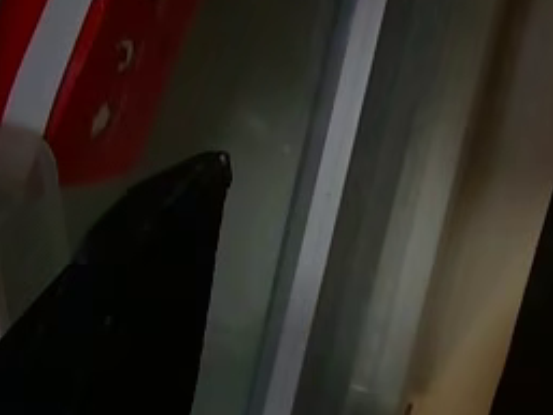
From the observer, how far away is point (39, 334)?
80 millimetres

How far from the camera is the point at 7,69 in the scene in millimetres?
289

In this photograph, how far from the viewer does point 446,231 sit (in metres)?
0.55

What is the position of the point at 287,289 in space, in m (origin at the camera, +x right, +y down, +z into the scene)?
(0.005, 0.029, 0.330)

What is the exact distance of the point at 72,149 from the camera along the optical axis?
11.89 inches

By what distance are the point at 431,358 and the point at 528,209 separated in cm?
12.2

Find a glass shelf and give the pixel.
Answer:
(371,117)

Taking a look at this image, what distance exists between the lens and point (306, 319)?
32.6cm

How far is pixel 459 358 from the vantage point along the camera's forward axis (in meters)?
0.59

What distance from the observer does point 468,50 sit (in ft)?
1.69

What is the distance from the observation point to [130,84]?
31.6 centimetres

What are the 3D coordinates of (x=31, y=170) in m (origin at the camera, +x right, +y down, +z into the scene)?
(-0.071, -0.012, 0.276)

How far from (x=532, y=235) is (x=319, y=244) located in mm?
290

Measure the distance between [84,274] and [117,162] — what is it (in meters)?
0.25

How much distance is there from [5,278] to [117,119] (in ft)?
0.23
